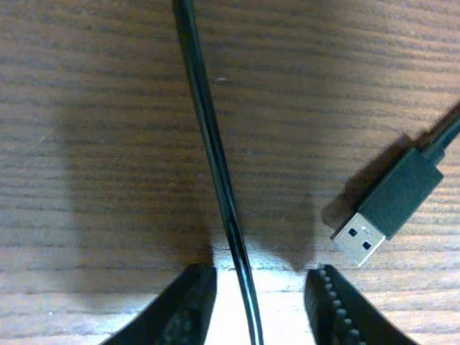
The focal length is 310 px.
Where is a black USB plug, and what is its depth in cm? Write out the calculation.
Position in the image: (400, 192)
Edge pixels: (346, 252), (428, 160)
Size in pixels = sqrt((428 - 346)^2 + (252 - 160)^2) = 123 px
True size ≈ 3.9 cm
Distance = focal length * true size / size in pixels = 310 * 3.9 / 123 = 9.8 cm
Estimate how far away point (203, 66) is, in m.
0.085
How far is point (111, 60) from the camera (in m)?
0.080
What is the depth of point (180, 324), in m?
0.066
